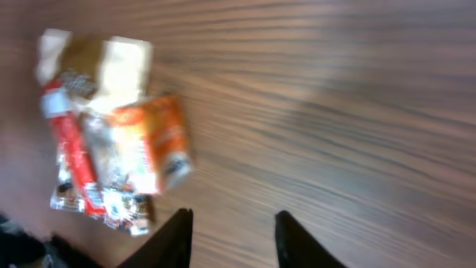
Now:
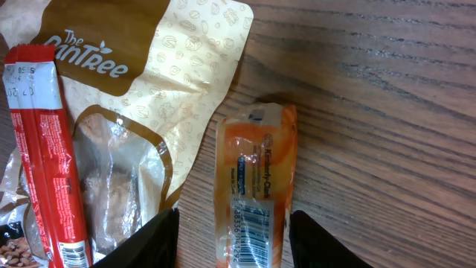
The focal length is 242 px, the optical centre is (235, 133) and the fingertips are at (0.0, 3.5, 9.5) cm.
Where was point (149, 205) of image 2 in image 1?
[119, 158]
